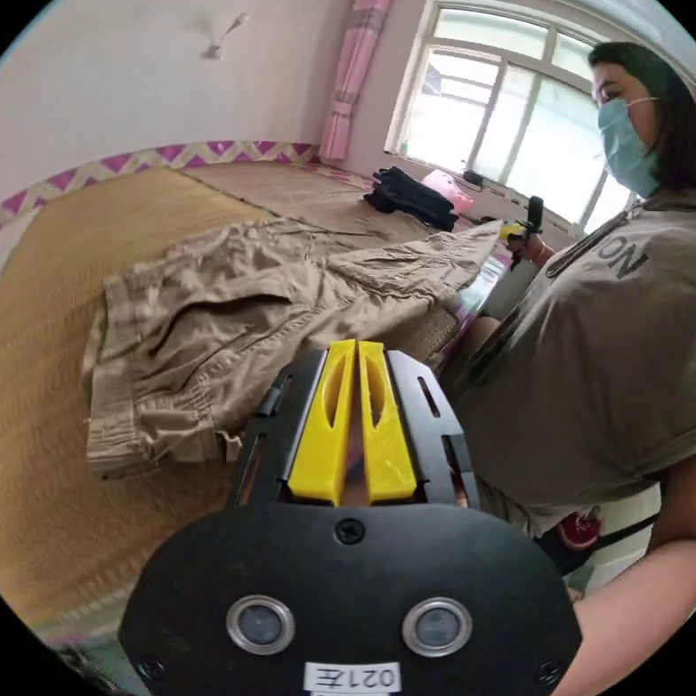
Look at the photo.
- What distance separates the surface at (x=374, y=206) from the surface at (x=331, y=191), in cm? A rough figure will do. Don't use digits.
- forty centimetres
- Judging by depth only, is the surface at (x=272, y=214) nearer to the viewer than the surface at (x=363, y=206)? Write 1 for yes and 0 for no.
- 1
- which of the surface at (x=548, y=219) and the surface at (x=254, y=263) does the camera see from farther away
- the surface at (x=548, y=219)
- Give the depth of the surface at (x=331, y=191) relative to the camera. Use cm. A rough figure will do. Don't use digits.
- one hundred seventy centimetres
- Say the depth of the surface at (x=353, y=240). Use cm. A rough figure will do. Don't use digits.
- one hundred six centimetres
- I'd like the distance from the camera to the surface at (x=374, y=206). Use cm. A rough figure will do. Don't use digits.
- one hundred fifty-six centimetres
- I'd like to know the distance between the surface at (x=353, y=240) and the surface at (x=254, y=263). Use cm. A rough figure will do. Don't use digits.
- fifty centimetres
